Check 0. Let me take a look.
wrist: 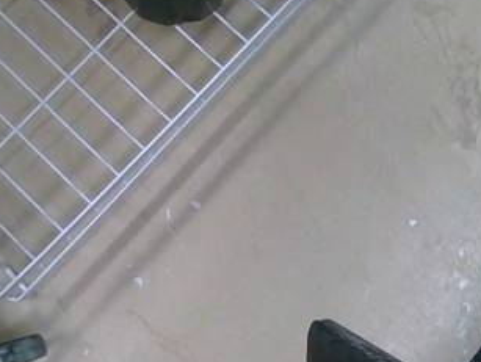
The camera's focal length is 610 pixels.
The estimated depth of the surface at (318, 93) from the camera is 492 millimetres.
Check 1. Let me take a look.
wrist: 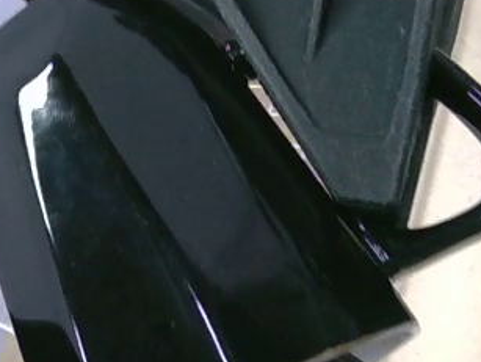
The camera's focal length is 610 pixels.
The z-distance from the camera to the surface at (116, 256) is 112 millimetres.
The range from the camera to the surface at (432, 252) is 125 millimetres.
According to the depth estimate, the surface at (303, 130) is 129 millimetres from the camera.
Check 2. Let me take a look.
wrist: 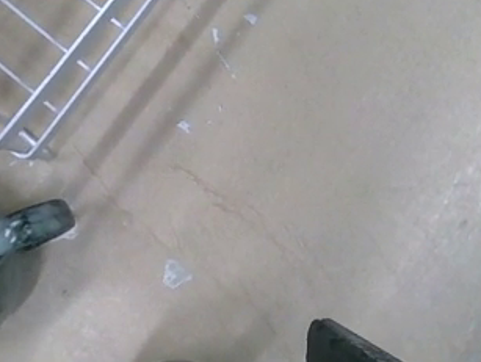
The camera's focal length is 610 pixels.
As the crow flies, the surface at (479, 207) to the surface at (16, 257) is 261 millimetres.
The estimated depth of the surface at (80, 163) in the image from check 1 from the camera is 120 millimetres.
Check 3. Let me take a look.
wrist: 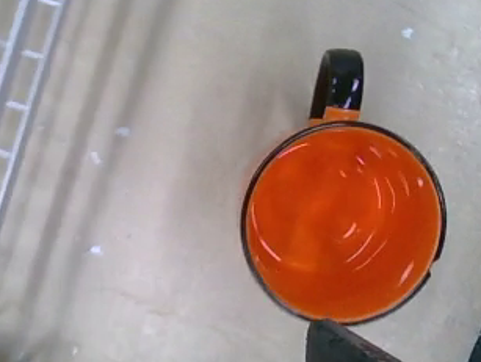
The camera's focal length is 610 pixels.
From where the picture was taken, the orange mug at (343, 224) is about 349 millimetres away.
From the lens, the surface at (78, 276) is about 354 millimetres away.
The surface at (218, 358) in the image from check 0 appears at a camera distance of 440 millimetres.
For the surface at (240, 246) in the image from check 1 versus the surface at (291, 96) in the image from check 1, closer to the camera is the surface at (240, 246) in the image from check 1.
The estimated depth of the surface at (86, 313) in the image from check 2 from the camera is 345 millimetres.
